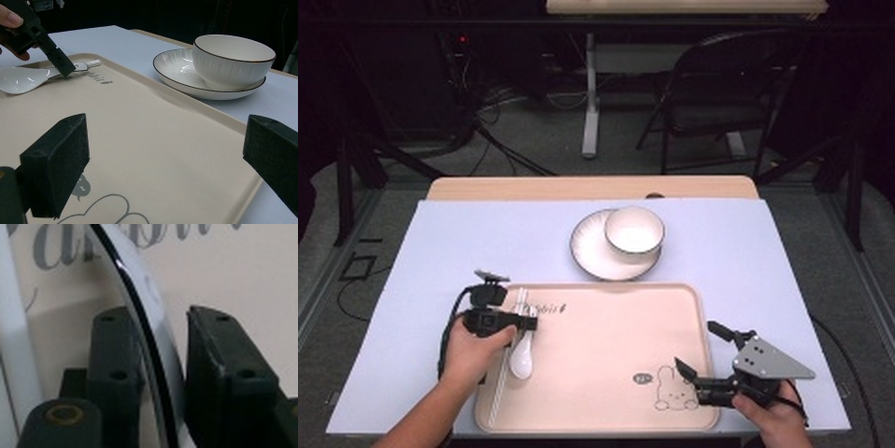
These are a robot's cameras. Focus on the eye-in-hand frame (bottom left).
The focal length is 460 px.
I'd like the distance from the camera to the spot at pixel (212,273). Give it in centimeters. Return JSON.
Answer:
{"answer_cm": 13.1}
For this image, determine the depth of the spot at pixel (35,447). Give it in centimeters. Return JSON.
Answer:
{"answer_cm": 6.4}
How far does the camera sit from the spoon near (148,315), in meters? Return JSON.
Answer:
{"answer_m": 0.094}
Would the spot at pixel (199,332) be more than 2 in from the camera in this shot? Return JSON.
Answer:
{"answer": true}
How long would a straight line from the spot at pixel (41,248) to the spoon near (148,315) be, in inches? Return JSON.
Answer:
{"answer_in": 1.3}
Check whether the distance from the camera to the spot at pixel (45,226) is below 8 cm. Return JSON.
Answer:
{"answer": false}
